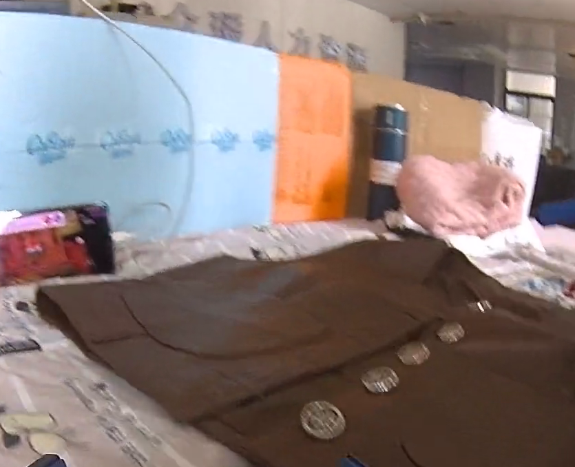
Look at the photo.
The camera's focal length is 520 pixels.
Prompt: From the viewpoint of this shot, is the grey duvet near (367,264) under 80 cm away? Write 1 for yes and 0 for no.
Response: I'd need a view that shows the grey duvet, and this one doesn't.

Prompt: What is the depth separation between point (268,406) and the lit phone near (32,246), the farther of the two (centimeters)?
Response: 17.2 cm.

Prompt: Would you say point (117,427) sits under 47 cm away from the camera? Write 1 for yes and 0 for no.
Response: 1

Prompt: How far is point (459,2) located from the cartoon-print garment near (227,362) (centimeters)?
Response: I don't see a cartoon-print garment.

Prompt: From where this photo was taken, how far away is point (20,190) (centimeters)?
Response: 44.1 cm.

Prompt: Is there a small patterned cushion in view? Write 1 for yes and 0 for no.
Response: 0

